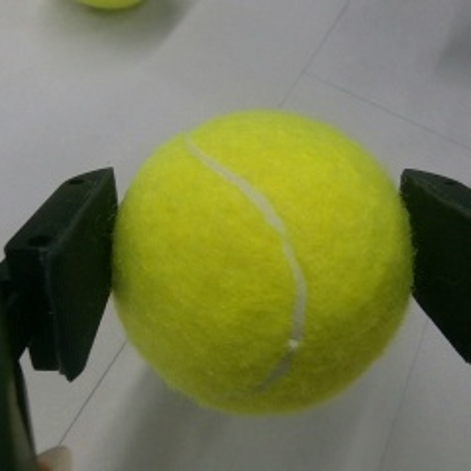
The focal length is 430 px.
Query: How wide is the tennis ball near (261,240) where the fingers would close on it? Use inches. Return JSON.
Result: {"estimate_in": 2.6}
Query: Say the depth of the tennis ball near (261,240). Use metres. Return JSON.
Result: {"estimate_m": 0.081}
